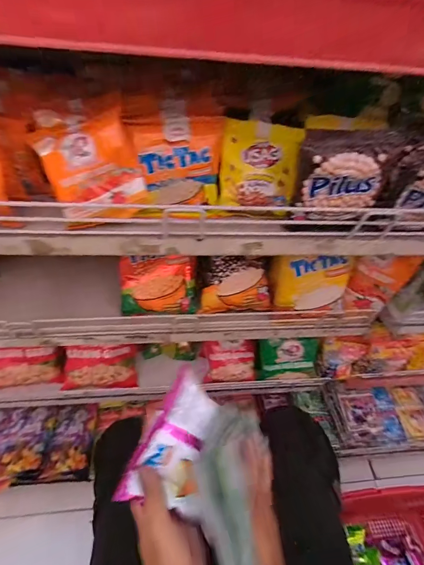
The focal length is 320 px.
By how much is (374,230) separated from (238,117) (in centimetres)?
20.3

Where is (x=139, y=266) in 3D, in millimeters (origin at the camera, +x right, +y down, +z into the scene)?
(-111, -25, 482)

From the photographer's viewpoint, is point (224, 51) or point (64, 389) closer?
point (224, 51)

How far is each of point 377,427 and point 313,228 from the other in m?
0.700

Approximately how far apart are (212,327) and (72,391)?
37.3 cm

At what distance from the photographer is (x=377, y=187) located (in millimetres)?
323

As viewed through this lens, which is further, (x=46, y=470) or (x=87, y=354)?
(x=46, y=470)

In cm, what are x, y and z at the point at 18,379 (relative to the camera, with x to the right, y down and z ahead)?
(-38.2, 19.1, 62.2)

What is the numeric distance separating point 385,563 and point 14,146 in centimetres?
109.9

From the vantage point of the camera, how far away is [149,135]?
340 millimetres

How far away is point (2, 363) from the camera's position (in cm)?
61.7

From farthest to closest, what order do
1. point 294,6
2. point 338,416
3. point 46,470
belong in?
point 338,416, point 46,470, point 294,6

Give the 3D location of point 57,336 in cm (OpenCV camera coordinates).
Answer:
(-23.7, 8.3, 48.5)

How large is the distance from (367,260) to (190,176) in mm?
298

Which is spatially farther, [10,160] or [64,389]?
[64,389]

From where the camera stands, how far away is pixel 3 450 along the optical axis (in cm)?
73.3

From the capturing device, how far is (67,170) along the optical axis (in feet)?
1.004

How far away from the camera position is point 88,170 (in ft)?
1.013

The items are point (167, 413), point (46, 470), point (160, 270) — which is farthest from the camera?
point (46, 470)

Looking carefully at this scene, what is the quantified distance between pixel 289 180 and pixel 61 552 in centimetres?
118.3

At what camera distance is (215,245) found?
1.178ft

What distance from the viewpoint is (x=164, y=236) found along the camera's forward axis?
1.147 ft

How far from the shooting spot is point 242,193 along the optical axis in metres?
0.353
